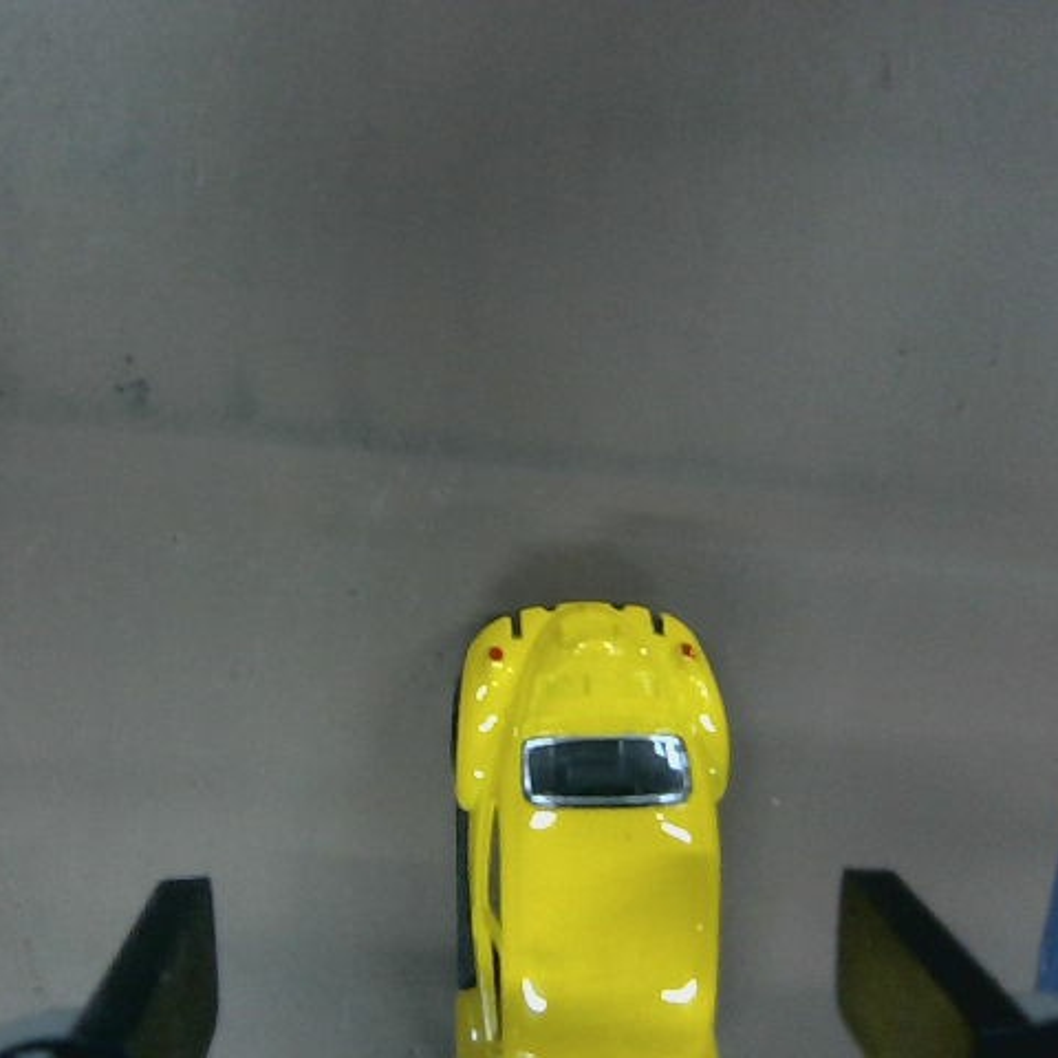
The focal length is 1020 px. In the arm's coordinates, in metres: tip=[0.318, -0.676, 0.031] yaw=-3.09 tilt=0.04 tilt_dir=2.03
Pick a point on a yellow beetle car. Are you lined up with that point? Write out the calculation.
Yellow beetle car: pixel (594, 882)
Where the gripper would land: (523, 904)
Gap right in the image ≈ 0.010 m
Gap up in the image ≈ 0.005 m
Image right, in the arm's axes = (cos(yaw), sin(yaw)) = (cos(-3.09), sin(-3.09)) = (-0.999, -0.052)
Image up, in the arm's axes = (-sin(yaw), cos(yaw)) = (0.052, -0.999)
Move = gap right · image right + gap up · image up = 0.010 · (-0.999, -0.052) + 0.005 · (0.052, -0.999) = (-0.010, -0.006) m
Target = tip + move = (0.318, -0.676) + (-0.010, -0.006) = (0.308, -0.682) m
Length of the move = √((-0.010)² + (-0.006)²) = 0.012 m
Lined up (within 0.02 m)? 0.012 < 0.02, so yes
